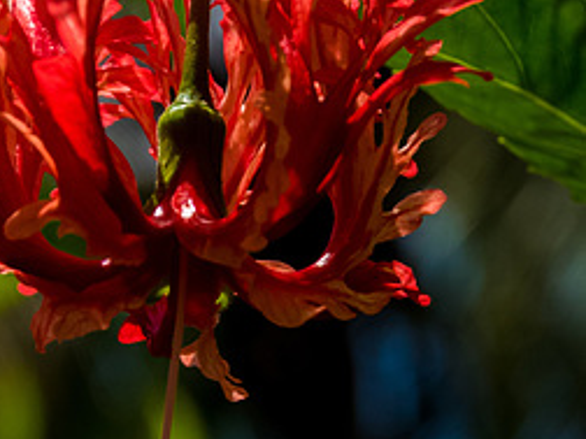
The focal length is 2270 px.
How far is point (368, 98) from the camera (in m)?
0.24
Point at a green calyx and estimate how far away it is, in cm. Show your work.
Position in the image: (191, 147)
Endpoints: (182, 91), (215, 212)
Apparent size = sqrt((215 - 182)**2 + (212 - 91)**2) = 125 px
Actual size ~ 1.4 cm
Depth = focal length * actual size / apparent size = 2270 * 1.4 / 125 = 25.4 cm
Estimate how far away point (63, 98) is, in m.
0.24
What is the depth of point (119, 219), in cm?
24.8
